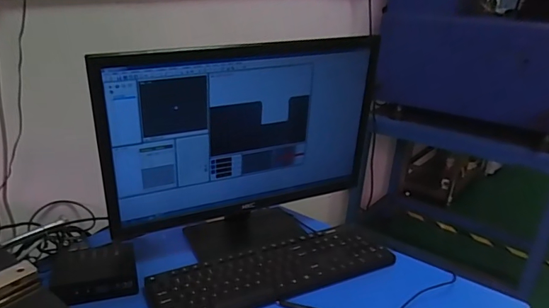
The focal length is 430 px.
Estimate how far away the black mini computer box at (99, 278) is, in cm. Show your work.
Opposite edges: (49, 281), (136, 267)
Real size ≈ 14.9 cm
Apparent size = √((136 - 49)² + (281 - 267)²) = 88 px
Depth = focal length · real size / apparent size = 430 · 14.9 / 88 = 72.8 cm
